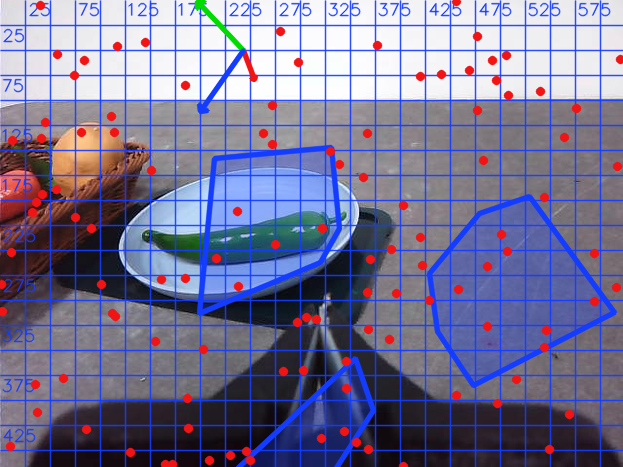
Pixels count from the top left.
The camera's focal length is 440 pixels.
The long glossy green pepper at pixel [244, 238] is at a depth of 34.3 cm.
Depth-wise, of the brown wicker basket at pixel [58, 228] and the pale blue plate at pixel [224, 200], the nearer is the brown wicker basket.
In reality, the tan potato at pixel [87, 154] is 6.7 cm wide.
